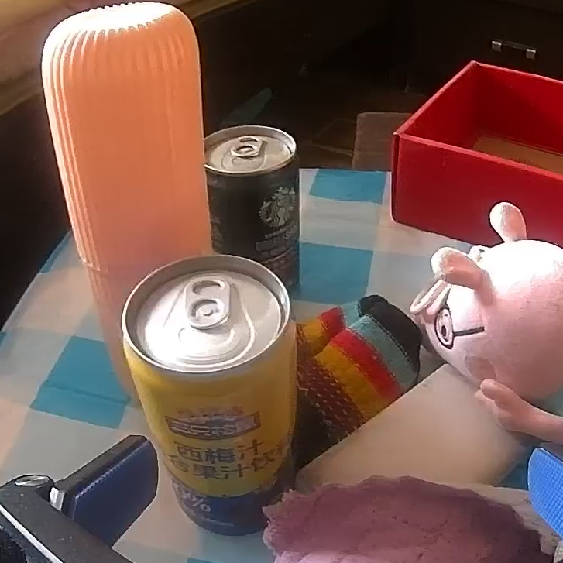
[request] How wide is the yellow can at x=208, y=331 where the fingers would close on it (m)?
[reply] ~0.049 m
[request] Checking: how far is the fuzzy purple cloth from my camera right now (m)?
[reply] ~0.200 m
